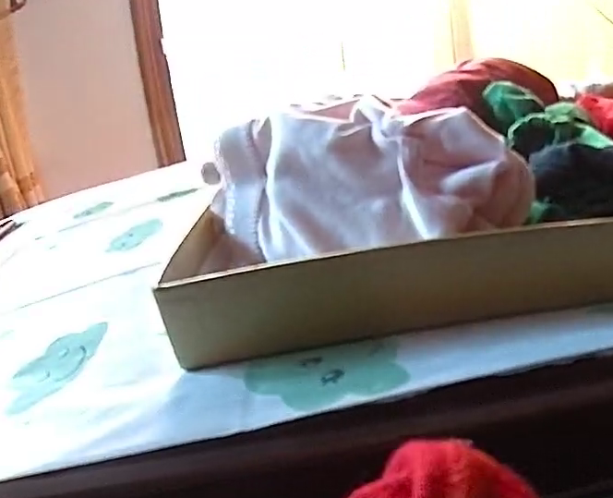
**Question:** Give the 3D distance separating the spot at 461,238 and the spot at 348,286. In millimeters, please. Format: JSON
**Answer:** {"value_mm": 37}

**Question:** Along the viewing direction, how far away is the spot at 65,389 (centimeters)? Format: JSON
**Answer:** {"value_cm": 19.3}

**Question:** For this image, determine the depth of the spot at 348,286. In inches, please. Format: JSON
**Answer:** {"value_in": 6.7}

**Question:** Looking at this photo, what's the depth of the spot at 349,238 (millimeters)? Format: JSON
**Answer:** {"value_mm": 200}

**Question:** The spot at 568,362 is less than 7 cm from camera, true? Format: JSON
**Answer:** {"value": false}

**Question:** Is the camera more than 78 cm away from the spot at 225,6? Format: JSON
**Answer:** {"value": true}

